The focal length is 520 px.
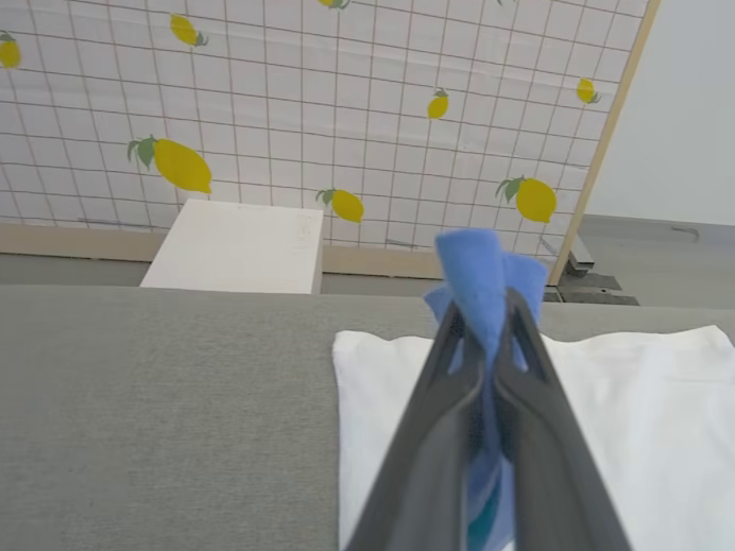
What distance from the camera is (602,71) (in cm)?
75.3

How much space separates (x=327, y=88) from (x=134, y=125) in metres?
0.295

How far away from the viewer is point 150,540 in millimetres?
278

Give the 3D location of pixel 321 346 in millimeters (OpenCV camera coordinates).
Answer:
(-32, 51, 390)

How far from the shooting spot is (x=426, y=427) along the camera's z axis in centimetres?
7.6

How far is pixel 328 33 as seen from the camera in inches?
29.18

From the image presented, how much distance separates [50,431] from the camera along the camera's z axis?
12.88 inches

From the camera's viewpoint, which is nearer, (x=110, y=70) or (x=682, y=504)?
(x=682, y=504)

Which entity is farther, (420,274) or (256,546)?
(420,274)

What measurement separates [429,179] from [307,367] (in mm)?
578

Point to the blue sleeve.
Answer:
[478,271]

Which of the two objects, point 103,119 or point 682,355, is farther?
point 103,119

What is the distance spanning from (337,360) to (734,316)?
0.397m

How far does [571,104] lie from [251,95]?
1.627 ft

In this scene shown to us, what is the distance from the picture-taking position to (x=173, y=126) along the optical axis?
33.01 inches

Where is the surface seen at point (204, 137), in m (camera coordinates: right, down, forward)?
(-0.246, -0.214, 0.848)

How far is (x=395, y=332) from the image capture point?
404mm

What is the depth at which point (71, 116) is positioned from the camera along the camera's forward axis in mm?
832
